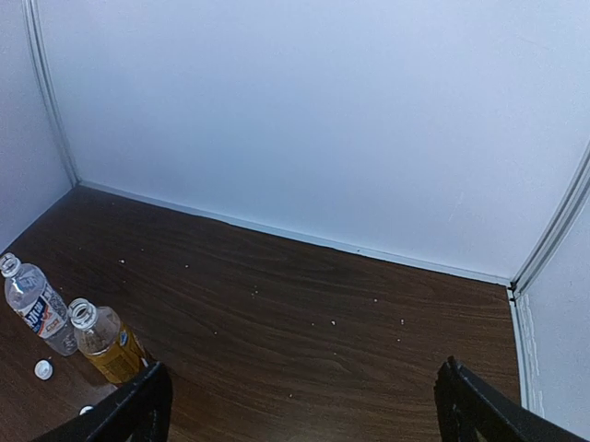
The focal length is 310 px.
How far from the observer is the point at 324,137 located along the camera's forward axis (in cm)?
50.0

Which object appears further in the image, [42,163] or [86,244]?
[42,163]

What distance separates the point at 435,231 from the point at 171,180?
56.0 centimetres

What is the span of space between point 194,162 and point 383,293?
0.45 meters

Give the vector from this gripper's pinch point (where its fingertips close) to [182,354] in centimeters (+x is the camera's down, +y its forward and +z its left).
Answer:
(14.5, 31.8, 17.4)

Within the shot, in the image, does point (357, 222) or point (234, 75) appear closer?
point (234, 75)

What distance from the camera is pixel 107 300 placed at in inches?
18.34

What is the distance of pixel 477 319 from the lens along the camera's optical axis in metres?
0.47

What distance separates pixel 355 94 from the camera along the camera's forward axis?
443 mm

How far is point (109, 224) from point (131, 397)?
2.216 feet

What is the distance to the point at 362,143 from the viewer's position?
1.595 ft

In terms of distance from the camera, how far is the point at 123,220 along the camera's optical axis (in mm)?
632

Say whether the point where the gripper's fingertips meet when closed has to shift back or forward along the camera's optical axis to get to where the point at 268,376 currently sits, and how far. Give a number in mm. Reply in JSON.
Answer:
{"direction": "forward", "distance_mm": 305}

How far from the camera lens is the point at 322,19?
38.8 centimetres

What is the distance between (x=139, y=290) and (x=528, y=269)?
0.74 m

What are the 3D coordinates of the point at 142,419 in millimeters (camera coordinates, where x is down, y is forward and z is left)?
(59, 71, 46)

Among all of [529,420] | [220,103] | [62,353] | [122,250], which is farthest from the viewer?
[122,250]

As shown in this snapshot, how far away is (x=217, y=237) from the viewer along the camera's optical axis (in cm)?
60.9

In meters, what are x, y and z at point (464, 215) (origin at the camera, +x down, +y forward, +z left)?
(-0.007, 0.502, -0.291)

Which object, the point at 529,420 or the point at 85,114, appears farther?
the point at 85,114

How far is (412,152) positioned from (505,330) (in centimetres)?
35.7

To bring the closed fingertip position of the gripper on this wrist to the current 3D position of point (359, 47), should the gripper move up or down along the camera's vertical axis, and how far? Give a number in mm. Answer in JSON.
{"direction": "up", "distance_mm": 301}

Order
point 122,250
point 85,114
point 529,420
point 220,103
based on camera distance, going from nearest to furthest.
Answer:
point 529,420 → point 220,103 → point 122,250 → point 85,114

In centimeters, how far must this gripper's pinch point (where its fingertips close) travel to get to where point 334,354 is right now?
36.7

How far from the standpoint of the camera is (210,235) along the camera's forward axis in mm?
611

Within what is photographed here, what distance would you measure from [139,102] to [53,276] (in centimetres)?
40.0

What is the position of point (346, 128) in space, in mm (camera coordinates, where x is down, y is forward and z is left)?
(-143, 479, -73)
